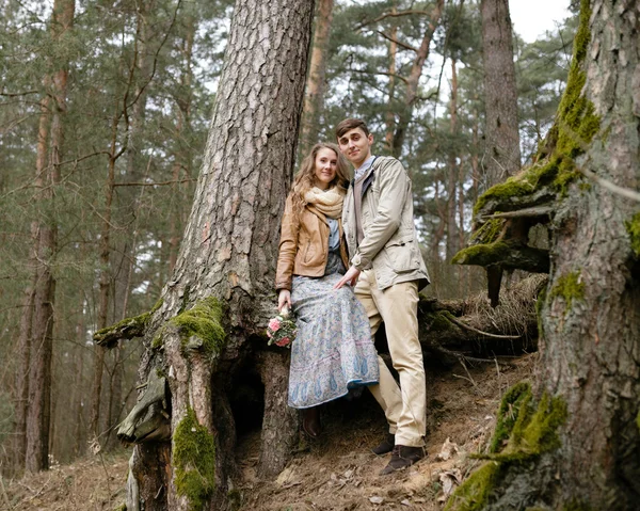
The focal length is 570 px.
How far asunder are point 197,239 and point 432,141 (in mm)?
13366

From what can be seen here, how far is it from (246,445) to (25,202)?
548 cm

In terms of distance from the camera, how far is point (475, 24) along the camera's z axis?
55.8 feet

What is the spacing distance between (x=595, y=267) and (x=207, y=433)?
8.55 feet

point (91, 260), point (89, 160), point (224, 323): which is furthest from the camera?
point (89, 160)

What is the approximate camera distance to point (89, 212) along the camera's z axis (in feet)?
27.7

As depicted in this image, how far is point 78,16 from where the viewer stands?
8711 mm

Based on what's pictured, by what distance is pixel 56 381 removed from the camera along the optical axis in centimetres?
1470

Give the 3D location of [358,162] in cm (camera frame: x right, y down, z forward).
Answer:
(32, -76, 461)

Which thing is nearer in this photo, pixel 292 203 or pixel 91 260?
pixel 292 203

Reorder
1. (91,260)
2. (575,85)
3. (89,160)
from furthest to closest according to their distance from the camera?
(89,160), (91,260), (575,85)

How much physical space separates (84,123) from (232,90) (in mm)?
5159

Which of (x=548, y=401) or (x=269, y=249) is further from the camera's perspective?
(x=269, y=249)

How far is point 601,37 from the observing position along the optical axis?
2.71 meters

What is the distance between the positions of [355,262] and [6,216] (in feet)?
20.8

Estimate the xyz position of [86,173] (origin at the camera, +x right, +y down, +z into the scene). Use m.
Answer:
(-3.92, -1.38, 9.51)

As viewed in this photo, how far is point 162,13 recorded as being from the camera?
15.4 meters

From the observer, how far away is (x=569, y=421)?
96.7 inches

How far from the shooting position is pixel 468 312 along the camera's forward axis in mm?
5207

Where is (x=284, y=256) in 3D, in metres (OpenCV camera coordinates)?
(-0.29, 0.01, 4.55)

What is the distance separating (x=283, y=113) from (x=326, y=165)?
0.73m

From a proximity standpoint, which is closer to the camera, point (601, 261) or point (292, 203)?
point (601, 261)

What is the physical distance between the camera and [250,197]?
15.7 feet
